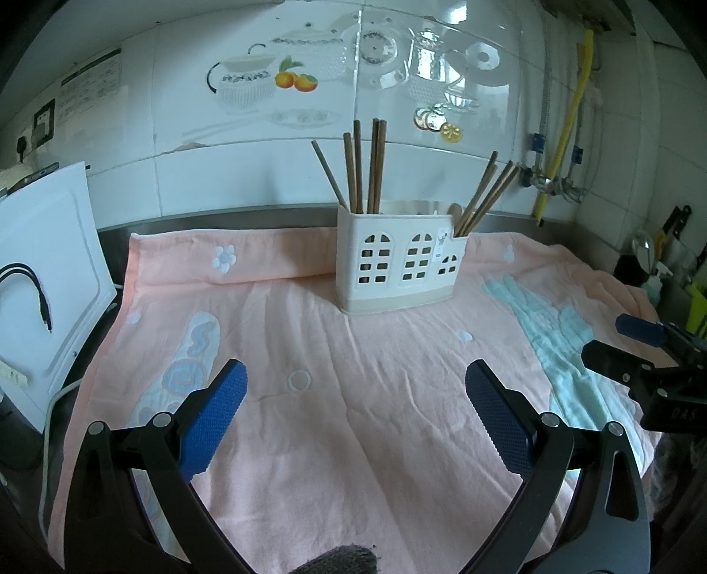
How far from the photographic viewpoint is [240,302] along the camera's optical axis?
37.5 cm

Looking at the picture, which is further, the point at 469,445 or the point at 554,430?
the point at 469,445

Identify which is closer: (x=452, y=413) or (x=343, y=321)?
(x=452, y=413)

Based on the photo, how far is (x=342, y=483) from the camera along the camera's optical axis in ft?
0.593

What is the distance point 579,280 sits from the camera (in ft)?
1.571

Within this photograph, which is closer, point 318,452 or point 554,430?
point 554,430

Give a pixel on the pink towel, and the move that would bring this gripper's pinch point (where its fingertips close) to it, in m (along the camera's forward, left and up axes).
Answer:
(309, 464), offset (0.063, 0.039, -0.117)

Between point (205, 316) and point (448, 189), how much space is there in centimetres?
46.4

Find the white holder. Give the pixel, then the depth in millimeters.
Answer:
(398, 270), 358 millimeters

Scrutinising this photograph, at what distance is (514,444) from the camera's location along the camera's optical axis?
2.33 inches

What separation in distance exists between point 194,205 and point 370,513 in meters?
0.474

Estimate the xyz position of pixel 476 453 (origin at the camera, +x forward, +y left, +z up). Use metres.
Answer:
(0.204, -0.114, -0.159)

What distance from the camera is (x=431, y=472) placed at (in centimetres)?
19.0

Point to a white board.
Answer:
[49, 265]

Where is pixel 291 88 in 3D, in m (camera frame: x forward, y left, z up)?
(0.320, 0.096, 0.293)

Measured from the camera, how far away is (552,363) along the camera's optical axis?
299 millimetres

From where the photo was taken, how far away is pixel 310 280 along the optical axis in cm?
43.6

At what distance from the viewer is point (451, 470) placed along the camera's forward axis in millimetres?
191

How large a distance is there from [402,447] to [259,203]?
39.6 cm

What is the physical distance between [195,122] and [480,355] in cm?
52.9
